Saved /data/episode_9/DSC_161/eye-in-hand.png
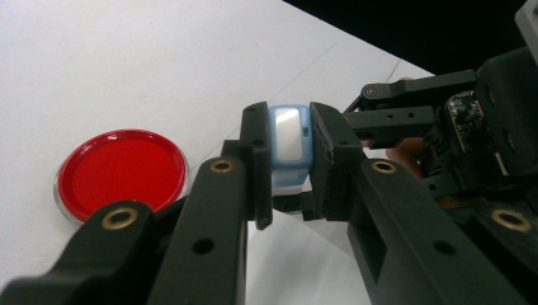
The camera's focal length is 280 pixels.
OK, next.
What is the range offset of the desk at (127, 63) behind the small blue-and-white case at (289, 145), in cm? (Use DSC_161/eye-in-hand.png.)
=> 16.7 centimeters
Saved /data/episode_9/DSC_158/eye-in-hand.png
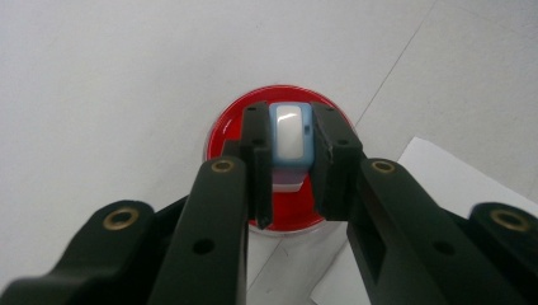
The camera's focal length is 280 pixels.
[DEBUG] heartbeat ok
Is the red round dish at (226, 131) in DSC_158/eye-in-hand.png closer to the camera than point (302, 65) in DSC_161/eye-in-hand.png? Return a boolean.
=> True
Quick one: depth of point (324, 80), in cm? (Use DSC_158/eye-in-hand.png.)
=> 16.4 centimeters
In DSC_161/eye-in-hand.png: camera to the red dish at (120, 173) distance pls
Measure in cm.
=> 18.1 centimeters
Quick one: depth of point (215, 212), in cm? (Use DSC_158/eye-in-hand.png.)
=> 6.2 centimeters
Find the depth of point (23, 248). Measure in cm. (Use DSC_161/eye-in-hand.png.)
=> 15.2 centimeters
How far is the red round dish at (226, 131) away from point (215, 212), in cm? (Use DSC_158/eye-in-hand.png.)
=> 8.3 centimeters
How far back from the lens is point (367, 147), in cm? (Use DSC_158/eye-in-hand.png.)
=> 15.0 centimeters
